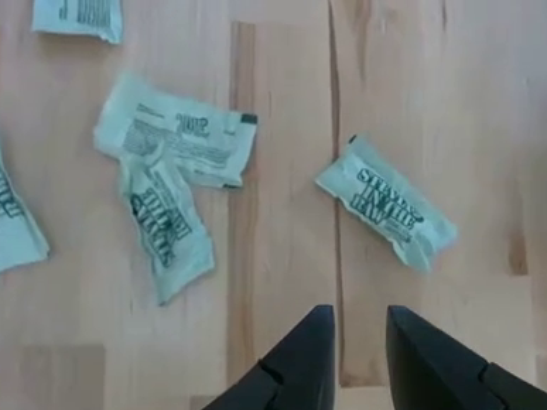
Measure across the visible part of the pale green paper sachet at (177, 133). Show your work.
Actual size ≈ 5.8 cm
Edges: (104, 109), (249, 158)
Size in the image = √((249 − 104)² + (158 − 109)²) = 153 px
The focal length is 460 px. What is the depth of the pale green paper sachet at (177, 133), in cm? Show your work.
Depth = focal length × actual size ÷ size in the image = 460 × 5.8 ÷ 153 = 17.4 cm
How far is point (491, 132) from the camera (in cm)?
21.3
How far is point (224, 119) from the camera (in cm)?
18.5
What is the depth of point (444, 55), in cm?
21.4
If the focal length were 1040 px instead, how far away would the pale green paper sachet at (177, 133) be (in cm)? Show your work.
Depth = focal length × actual size ÷ size in the image = 1040 × 5.8 ÷ 153 = 39.4 cm
